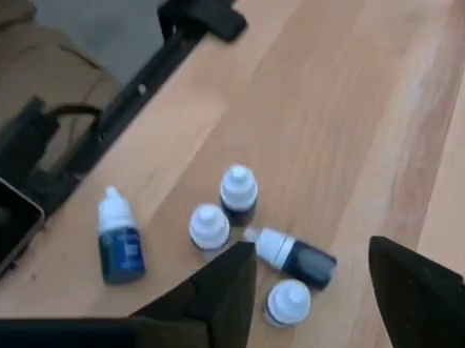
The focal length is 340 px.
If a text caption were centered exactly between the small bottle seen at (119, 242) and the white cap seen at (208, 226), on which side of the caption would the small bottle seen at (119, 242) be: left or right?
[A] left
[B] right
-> A
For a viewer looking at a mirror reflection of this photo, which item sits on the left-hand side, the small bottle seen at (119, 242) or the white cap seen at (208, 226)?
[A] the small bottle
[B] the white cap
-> B
